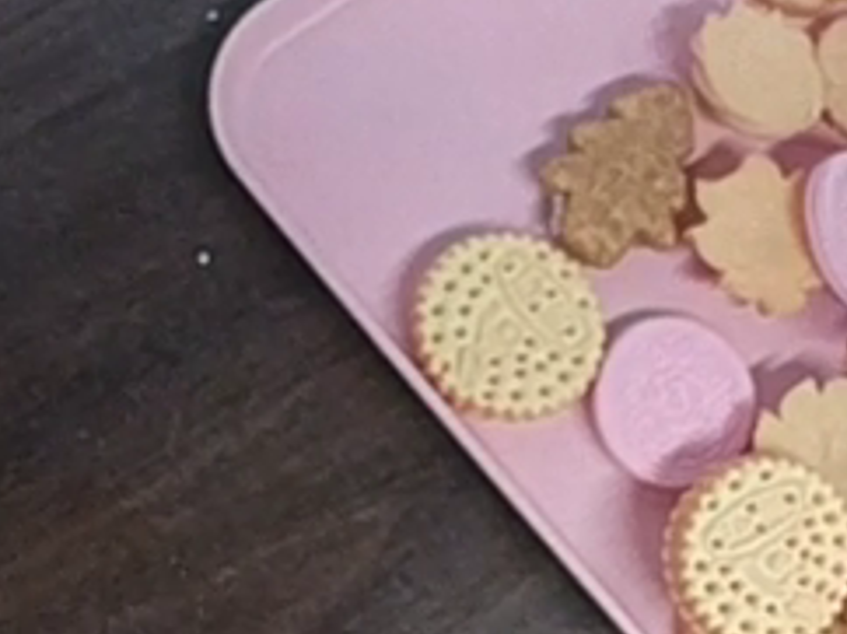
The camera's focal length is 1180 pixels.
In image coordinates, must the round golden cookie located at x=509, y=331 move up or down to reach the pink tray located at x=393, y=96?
up
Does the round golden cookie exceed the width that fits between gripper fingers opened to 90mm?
No
